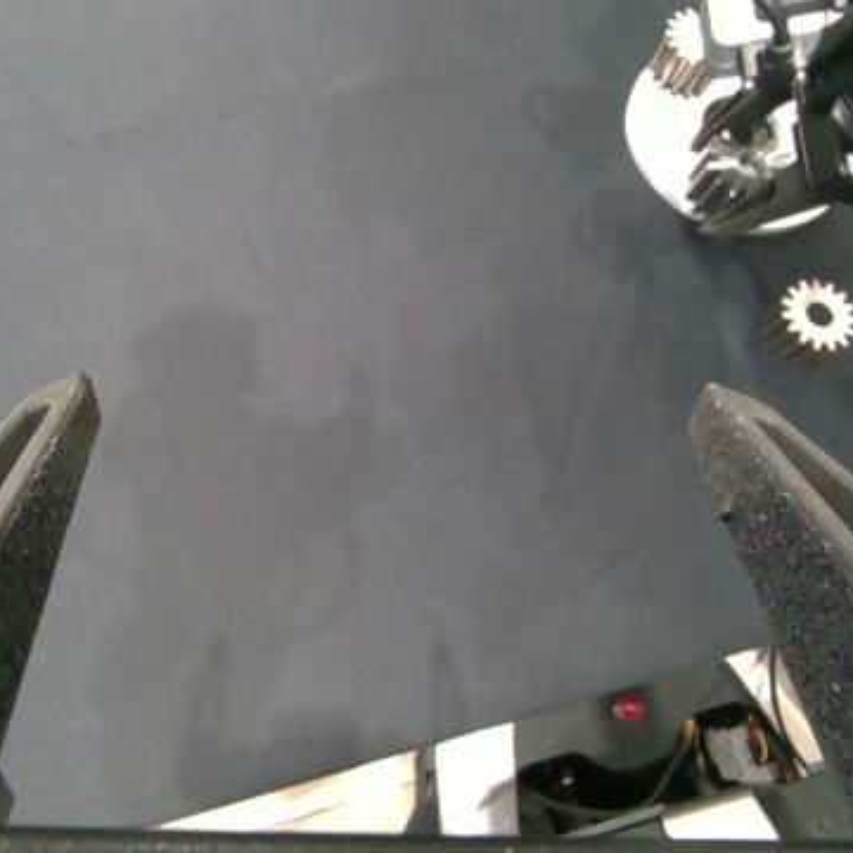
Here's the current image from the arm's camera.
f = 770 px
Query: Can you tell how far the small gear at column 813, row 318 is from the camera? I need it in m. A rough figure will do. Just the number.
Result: 0.42
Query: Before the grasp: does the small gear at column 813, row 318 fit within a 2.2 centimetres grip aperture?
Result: no
